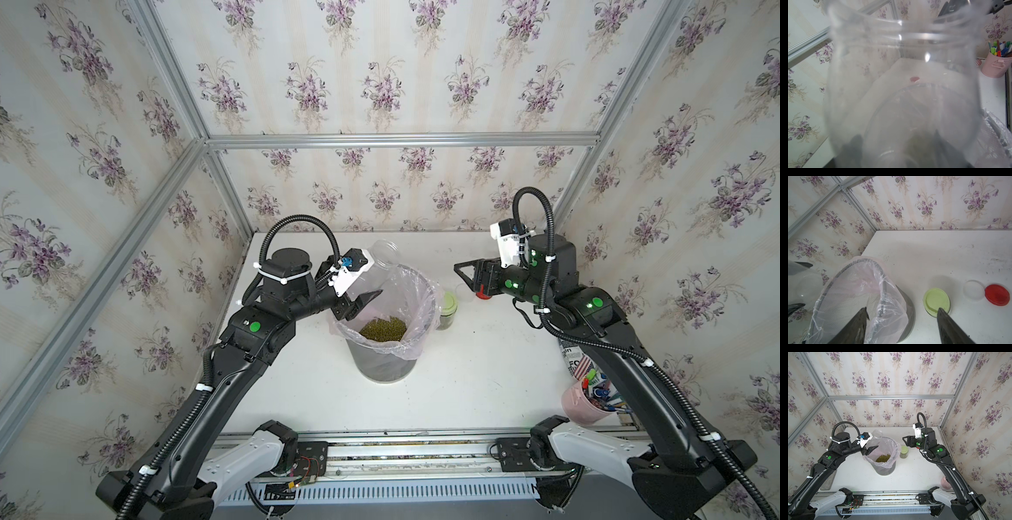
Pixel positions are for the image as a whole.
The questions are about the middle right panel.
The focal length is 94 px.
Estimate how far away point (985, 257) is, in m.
0.397
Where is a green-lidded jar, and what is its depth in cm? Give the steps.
Location: (936, 301)
Endpoints: (924, 306), (948, 297)
Apparent size = √((948 − 924)² + (306 − 297)²) = 26 px
Physical size ≈ 8.0 cm
Depth = focal length × physical size ÷ apparent size = 94 × 8.0 ÷ 26 = 28.9 cm
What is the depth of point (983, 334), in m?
0.292
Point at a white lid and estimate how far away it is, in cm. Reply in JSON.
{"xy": [973, 289], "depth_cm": 35.1}
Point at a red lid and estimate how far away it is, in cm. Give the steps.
Location: (997, 294)
Endpoints: (993, 304), (1000, 285)
Apparent size = √((1000 − 993)² + (304 − 285)²) = 20 px
Physical size ≈ 6.6 cm
Depth = focal length × physical size ÷ apparent size = 94 × 6.6 ÷ 20 = 31.0 cm
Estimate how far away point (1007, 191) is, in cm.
36.2
